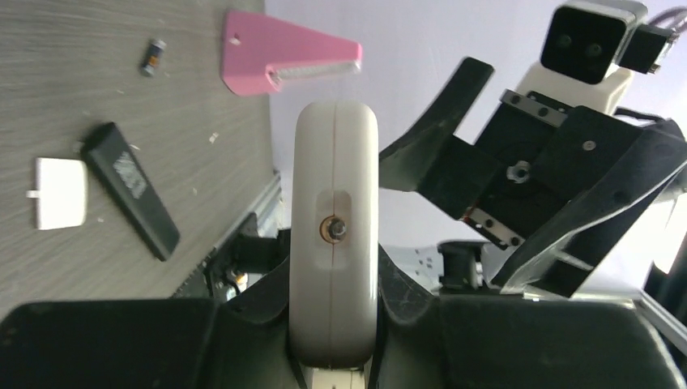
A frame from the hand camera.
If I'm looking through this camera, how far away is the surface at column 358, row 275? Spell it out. Seven centimetres.
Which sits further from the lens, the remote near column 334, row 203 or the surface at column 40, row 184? The surface at column 40, row 184.
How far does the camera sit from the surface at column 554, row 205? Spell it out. Twenty-two centimetres.
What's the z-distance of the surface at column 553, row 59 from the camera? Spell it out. Twenty-three centimetres.
